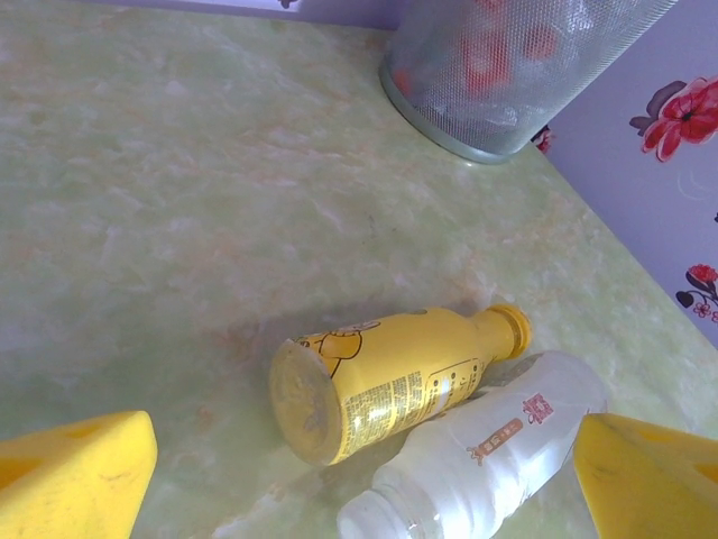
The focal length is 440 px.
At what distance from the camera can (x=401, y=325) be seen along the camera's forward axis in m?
0.256

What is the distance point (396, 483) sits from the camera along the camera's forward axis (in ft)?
0.731

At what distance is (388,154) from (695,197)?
1.368ft

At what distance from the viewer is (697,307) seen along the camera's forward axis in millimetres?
596

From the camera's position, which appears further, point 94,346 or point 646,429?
point 94,346

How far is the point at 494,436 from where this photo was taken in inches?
9.55

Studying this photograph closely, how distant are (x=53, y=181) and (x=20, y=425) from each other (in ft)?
0.517

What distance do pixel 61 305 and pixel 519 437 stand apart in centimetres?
27.1

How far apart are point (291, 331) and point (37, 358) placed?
14.1cm

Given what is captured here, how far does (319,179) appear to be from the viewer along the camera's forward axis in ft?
1.301

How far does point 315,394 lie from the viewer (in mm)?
218

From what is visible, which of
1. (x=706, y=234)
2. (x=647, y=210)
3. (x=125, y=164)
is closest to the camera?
(x=125, y=164)

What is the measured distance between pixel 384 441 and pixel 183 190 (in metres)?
0.229

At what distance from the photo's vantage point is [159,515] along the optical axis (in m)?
0.214

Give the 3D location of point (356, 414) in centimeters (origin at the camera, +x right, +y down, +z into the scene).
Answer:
(-0.1, 6.8, 20.6)

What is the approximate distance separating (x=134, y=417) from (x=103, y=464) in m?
0.011

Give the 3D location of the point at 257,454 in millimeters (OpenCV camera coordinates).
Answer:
(-57, 105, 248)

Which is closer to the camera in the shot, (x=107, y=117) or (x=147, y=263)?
(x=147, y=263)

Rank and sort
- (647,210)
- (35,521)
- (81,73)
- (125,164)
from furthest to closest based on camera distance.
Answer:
(647,210) → (81,73) → (125,164) → (35,521)

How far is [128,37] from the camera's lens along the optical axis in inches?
15.45

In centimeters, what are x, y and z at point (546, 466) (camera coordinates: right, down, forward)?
(11.1, 11.6, 25.7)

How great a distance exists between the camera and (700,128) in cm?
54.2

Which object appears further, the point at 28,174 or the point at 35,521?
the point at 28,174
